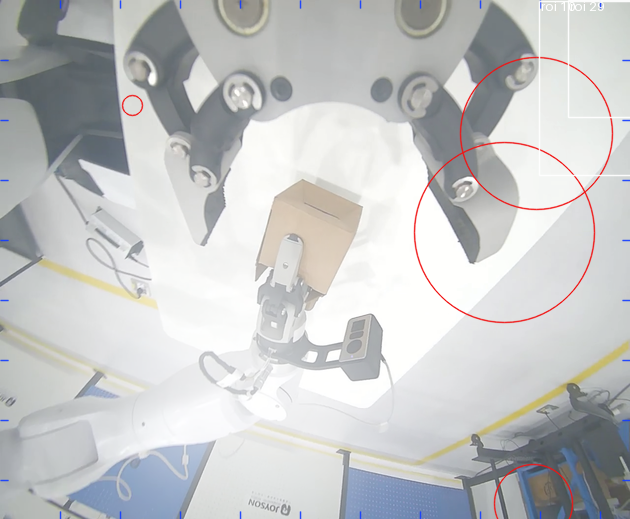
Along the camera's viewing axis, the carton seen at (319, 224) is 0.7 ft out.
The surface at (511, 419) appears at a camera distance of 5.7 ft.
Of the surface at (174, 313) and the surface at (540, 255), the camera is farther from the surface at (540, 255).
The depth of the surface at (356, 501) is 7.6 ft.
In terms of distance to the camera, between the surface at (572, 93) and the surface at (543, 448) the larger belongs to the surface at (543, 448).
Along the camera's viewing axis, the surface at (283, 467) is 7.8 ft out.
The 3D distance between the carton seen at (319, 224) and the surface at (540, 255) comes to 3.8 ft.
